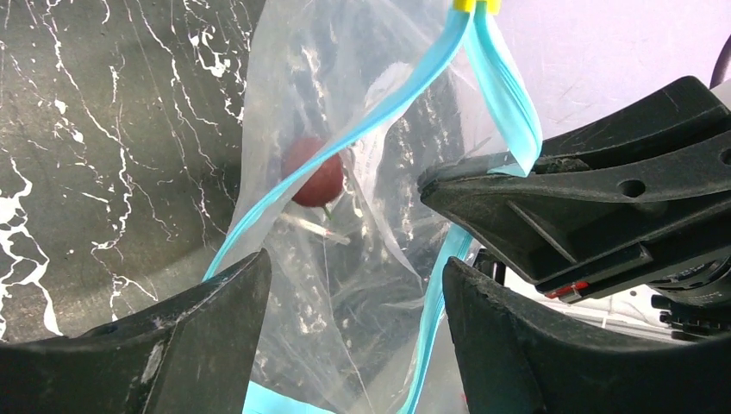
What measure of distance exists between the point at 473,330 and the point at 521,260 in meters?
0.10

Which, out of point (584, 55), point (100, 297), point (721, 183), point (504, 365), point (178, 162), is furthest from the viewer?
point (584, 55)

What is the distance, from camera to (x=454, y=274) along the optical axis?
0.402 ft

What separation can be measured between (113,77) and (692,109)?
35.2 cm

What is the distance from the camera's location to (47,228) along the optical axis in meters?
0.25

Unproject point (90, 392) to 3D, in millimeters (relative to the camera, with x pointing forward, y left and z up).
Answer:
(55, 40, -27)

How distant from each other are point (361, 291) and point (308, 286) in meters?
0.10

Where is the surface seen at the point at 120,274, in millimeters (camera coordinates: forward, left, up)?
(285, 184, -49)

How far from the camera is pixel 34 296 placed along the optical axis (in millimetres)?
245

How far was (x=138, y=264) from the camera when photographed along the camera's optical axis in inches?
11.62

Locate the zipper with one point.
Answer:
(380, 113)

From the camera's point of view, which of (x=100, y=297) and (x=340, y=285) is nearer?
(x=100, y=297)

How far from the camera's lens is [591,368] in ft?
0.16

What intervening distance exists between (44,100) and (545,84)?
2.414 feet

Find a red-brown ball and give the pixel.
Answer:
(317,181)

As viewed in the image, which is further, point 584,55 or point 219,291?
point 584,55

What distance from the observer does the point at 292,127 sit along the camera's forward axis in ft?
1.34

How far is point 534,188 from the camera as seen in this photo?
0.15 m

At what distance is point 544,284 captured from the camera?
0.19 m
